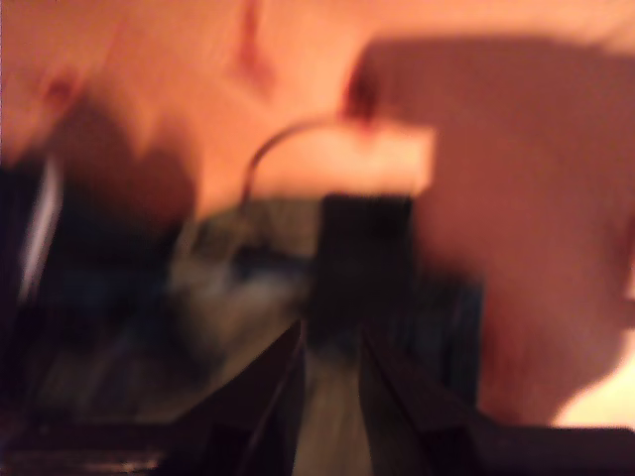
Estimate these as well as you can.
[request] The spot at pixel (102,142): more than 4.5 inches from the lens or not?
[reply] yes
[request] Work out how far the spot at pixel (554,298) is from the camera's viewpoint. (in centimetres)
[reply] 16.8
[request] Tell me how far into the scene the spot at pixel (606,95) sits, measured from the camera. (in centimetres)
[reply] 15.8
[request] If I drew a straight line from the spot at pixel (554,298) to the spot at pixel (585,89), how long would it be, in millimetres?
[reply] 76
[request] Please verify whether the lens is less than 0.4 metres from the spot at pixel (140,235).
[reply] yes
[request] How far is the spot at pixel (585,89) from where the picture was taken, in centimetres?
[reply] 16.0
